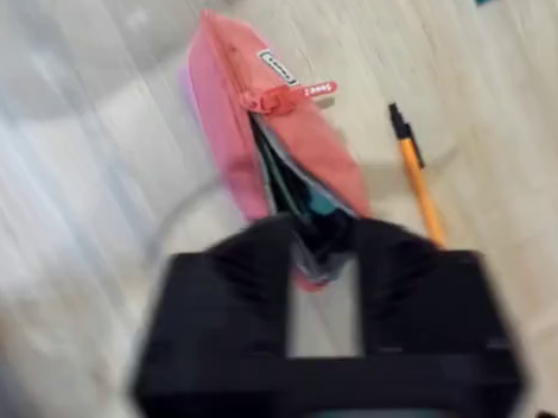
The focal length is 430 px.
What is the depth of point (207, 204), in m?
0.38
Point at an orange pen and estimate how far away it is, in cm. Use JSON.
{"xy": [409, 149], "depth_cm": 38.7}
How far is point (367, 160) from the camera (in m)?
0.39
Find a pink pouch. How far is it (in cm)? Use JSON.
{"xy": [235, 103], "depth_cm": 28.6}
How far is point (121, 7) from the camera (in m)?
0.36
